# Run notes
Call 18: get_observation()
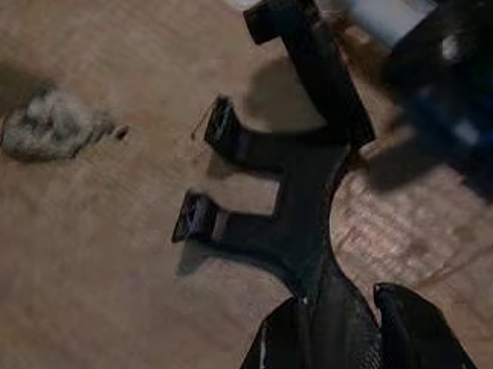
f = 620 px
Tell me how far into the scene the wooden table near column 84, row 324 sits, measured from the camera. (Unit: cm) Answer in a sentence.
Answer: In camera coordinates, the wooden table near column 84, row 324 has a depth of 14.2 cm.
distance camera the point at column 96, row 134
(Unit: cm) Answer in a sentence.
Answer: In this image, the depth of the point at column 96, row 134 is roughly 16.3 cm.
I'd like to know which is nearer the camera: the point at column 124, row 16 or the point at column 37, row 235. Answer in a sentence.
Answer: Between the point at column 124, row 16 and the point at column 37, row 235, the lens is nearest to the point at column 37, row 235.
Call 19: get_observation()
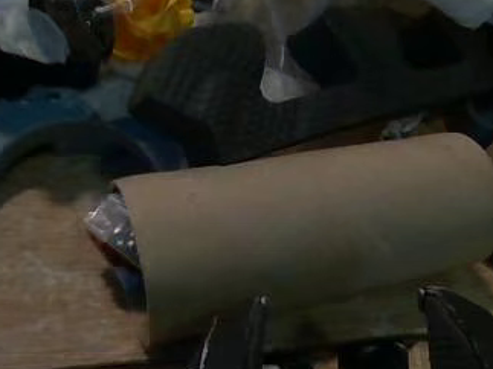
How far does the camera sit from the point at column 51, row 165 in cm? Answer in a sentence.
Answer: The distance from the camera to the point at column 51, row 165 is 28.5 cm.
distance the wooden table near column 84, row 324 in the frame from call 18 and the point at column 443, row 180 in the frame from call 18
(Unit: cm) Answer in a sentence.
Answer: The distance from the wooden table near column 84, row 324 in the frame from call 18 to the point at column 443, row 180 in the frame from call 18 is 9.0 cm.
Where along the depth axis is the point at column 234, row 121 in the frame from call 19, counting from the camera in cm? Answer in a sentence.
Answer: Measured from the camera, the point at column 234, row 121 in the frame from call 19 is 25.4 cm away.
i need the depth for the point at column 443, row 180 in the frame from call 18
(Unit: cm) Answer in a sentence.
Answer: From the lens, the point at column 443, row 180 in the frame from call 18 is about 14.7 cm away.
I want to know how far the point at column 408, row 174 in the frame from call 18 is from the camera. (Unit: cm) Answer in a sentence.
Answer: The point at column 408, row 174 in the frame from call 18 appears at a camera distance of 14.8 cm.
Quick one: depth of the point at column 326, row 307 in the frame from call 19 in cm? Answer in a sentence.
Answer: The depth of the point at column 326, row 307 in the frame from call 19 is 22.6 cm.
